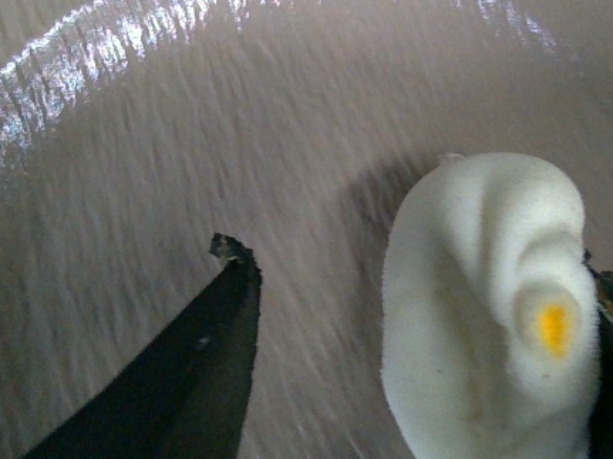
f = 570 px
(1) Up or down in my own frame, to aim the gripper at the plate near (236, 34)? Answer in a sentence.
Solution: To aim directly at the plate near (236, 34), the end effector must shift, in its own frame, up.
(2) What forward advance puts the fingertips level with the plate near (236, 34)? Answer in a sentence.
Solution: Along the tool axis, the plate near (236, 34) sits beyond the tool tip by 63 mm.
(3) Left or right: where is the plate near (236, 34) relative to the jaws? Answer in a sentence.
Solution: Relative to the gripper, the plate near (236, 34) is on the left.
